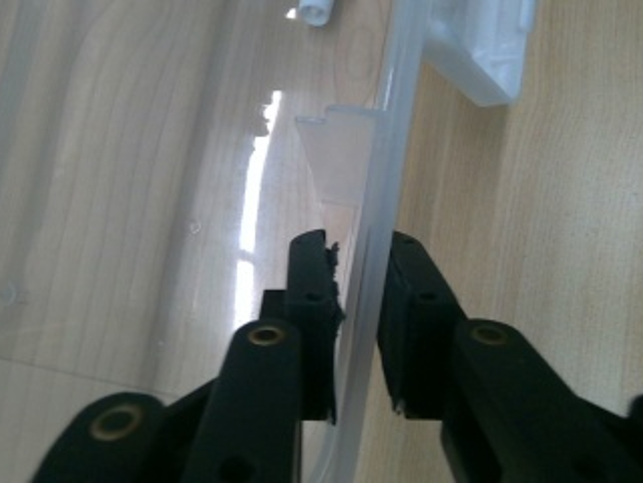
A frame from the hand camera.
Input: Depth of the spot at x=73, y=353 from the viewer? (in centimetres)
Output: 18.8
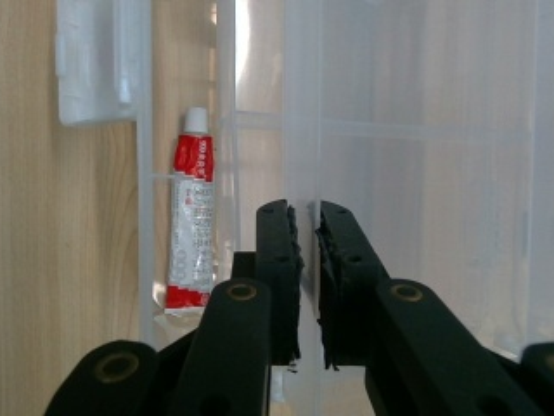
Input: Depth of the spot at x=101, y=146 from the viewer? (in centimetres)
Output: 23.5
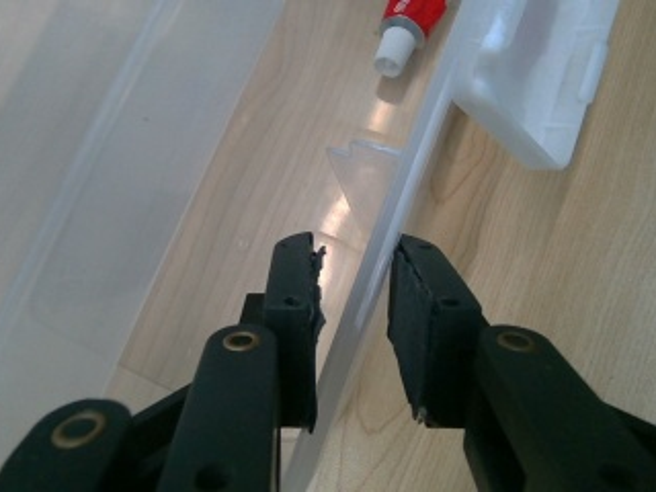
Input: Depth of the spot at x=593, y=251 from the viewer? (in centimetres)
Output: 18.0
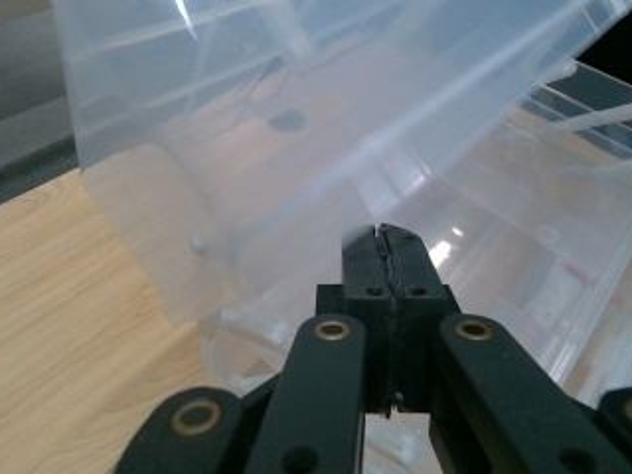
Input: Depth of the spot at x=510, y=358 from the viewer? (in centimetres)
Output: 6.4
